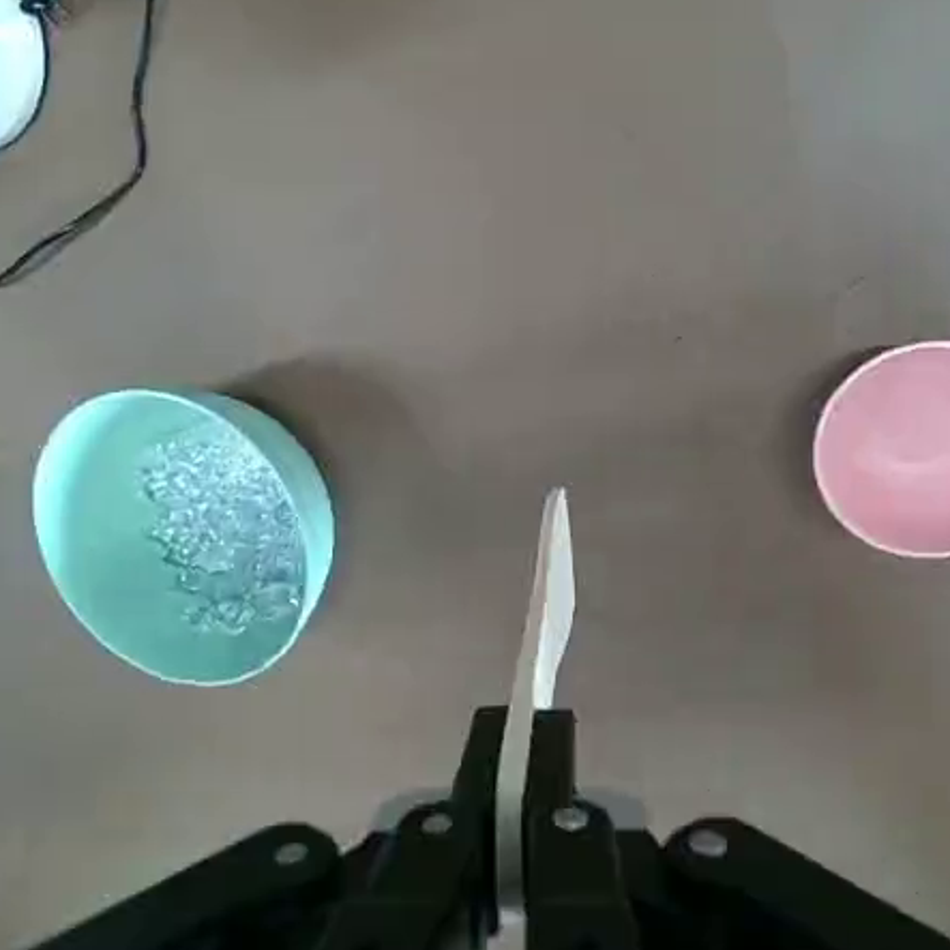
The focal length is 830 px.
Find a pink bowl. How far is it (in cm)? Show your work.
Position in the image: (938, 432)
Edge pixels: (933, 342), (933, 556)
Apparent span = 556 − 342 = 214 px
Actual span ≈ 11.8 cm
Distance = focal length × actual span ÷ apparent span = 830 × 11.8 ÷ 214 = 45.8 cm
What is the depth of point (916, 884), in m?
0.580
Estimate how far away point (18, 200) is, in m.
0.580
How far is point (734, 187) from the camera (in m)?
0.475
